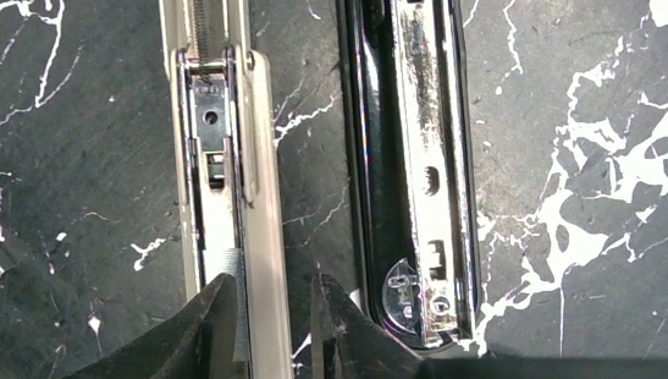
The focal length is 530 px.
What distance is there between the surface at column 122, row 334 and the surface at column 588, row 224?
Best guess: 17.1 cm.
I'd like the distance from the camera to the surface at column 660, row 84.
It's 18.4 cm away.
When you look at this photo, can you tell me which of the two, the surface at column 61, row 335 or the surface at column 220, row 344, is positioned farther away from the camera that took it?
The surface at column 61, row 335 is more distant.
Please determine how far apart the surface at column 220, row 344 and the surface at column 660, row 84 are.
I'd say 16.4 cm.
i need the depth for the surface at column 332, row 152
Maybe 18.3 cm.
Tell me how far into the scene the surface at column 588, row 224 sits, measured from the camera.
Its depth is about 18.9 cm.
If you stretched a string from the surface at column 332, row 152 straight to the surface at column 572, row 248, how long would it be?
Estimated: 9.1 cm.
